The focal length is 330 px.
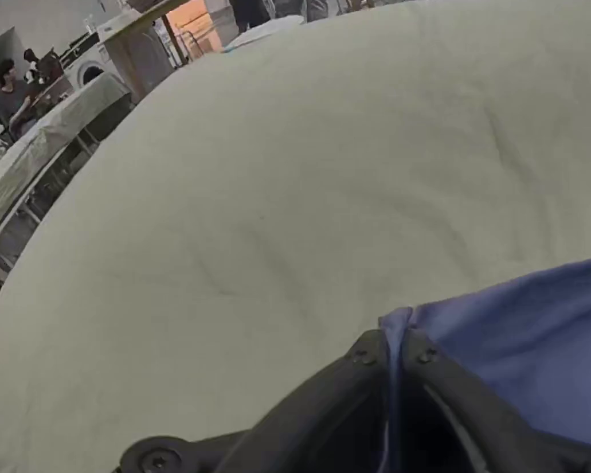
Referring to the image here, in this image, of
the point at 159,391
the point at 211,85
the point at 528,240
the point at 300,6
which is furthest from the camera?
the point at 300,6

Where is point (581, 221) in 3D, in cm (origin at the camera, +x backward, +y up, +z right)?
(-16.4, 0.5, 19.5)

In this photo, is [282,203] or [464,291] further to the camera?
[282,203]

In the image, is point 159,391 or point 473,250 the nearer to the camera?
point 473,250

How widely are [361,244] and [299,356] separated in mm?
93

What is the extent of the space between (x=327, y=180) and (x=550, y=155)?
206mm

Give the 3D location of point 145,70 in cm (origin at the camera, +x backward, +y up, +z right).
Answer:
(-207.9, 113.3, -117.0)

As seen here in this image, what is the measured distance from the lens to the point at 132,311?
0.31m

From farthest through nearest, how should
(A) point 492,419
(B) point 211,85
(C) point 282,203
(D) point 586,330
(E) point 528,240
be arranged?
(B) point 211,85 → (C) point 282,203 → (E) point 528,240 → (D) point 586,330 → (A) point 492,419

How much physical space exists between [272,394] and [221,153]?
1.047 ft

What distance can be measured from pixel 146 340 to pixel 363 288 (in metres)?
0.20

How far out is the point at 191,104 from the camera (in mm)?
646

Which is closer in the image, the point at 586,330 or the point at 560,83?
the point at 586,330

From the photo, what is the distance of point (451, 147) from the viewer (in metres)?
0.26

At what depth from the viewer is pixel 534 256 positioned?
0.17 meters

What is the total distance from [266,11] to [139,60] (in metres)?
0.98

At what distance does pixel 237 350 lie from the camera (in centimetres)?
23.0

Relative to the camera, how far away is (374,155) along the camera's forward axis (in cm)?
29.8

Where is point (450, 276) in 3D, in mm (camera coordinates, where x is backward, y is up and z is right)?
(-193, -28, 98)

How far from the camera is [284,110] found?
438 millimetres

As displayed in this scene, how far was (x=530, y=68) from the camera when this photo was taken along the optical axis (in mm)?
292

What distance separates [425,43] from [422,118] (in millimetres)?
237

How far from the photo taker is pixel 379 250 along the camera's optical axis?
0.23 metres
